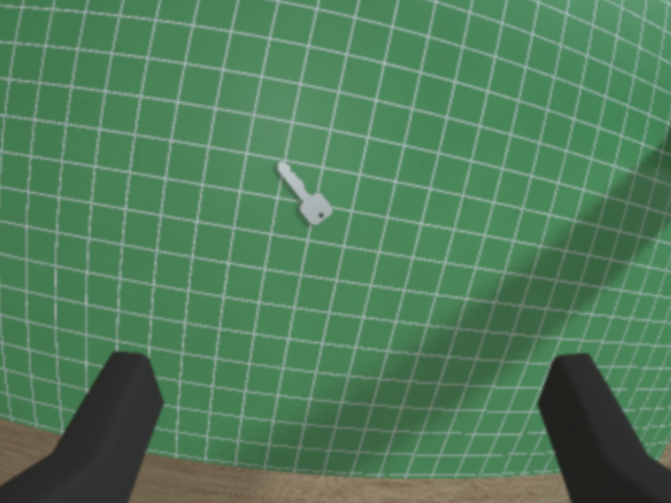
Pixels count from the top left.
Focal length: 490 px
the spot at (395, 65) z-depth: 32.4cm
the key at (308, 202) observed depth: 34.3cm
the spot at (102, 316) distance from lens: 35.2cm
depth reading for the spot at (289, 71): 31.7cm
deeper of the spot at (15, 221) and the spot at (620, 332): the spot at (620, 332)
